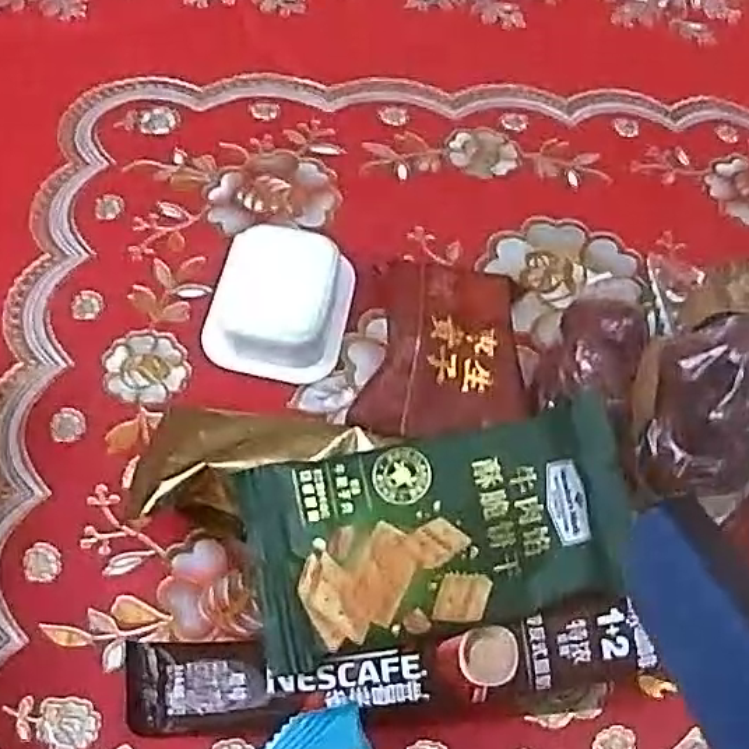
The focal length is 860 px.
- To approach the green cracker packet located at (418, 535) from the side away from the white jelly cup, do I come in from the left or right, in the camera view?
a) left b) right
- b
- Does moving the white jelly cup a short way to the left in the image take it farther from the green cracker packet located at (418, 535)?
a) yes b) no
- a
